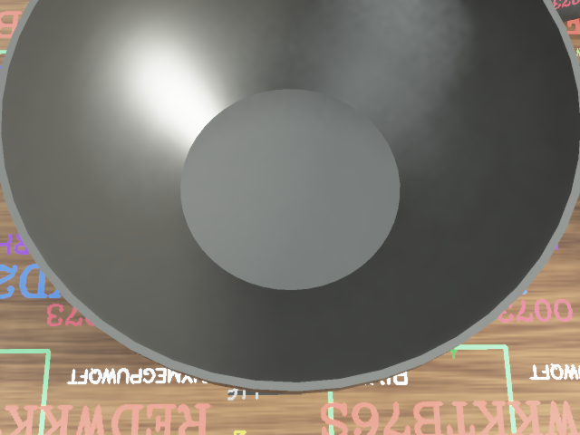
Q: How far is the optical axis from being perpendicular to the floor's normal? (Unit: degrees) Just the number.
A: 68
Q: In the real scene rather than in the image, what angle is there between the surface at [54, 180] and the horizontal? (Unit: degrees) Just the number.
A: 60
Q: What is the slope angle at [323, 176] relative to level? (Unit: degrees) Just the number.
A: 0
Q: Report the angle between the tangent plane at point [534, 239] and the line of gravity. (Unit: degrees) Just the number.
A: 17
